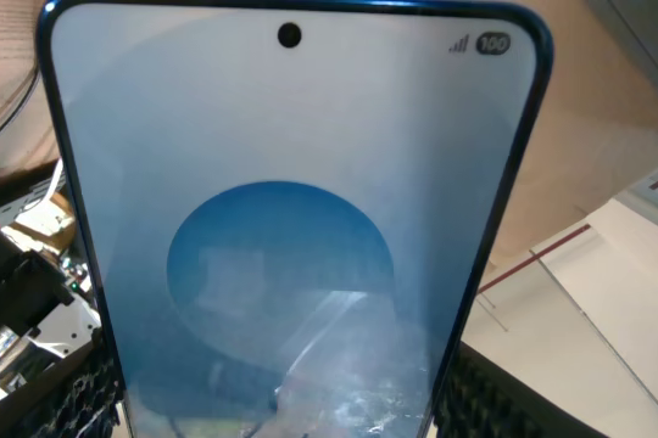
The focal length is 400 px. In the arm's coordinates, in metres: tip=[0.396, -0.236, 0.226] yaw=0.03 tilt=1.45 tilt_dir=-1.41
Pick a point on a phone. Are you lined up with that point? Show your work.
Phone: pixel (294, 133)
Where the gripper would land if lowered straight down: (275, 359)
Error right in the image ≈ 0.041 m
Error up in the image ≈ 0.012 m
Image right, in the arm's axes = (cos(yaw), sin(yaw)) = (cos(0.03), sin(0.03)) = (1.000, 0.030)
Image up, in the arm's axes = (-sin(yaw), cos(yaw)) = (-0.030, 1.000)
Move = error right * image right + error up * image up = 0.041 * (1.000, 0.030) + 0.012 * (-0.030, 1.000) = (0.041, 0.013) m
Target = tip + move = (0.396, -0.236) + (0.041, 0.013) = (0.437, -0.223) m
Length of the move = sqrt(0.041^2 + 0.013^2) = 0.043 m
Lined up (within 0.02 m)? 0.043 >= 0.02, so no
